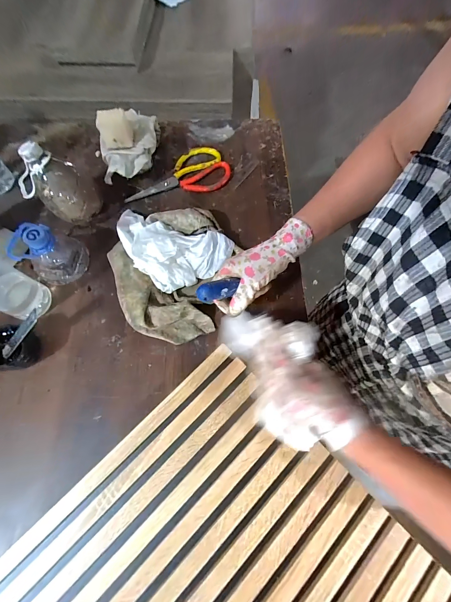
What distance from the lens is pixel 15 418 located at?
373mm

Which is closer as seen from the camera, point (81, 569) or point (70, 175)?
point (81, 569)

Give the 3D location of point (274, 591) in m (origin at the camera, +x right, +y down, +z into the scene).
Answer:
(0.056, 0.331, 0.298)

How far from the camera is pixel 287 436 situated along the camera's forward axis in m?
0.343

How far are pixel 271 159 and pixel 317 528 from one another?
1.985 feet

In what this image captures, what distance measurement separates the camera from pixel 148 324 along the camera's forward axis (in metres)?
0.399

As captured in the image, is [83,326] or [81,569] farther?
[83,326]

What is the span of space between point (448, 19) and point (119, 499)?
9.215ft

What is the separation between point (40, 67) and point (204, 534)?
1.148 m

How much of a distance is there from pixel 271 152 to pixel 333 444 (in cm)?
52.8

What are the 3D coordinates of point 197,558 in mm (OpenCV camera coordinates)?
(-33, 301, 307)

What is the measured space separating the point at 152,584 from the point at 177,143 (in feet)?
2.303

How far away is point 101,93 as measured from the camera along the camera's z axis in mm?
693

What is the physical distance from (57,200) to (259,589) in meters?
0.591

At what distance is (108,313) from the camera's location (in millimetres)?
427

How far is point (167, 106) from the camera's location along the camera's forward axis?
2.347ft

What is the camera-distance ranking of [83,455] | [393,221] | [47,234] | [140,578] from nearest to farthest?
[393,221], [140,578], [83,455], [47,234]

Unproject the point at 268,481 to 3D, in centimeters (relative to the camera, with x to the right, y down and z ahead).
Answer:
(5.5, 23.0, 33.4)

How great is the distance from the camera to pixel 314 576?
30.3 cm

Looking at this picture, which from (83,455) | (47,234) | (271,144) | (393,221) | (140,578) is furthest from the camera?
(271,144)

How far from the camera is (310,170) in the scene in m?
1.531

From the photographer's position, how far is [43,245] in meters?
0.390

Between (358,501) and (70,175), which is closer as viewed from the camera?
(358,501)
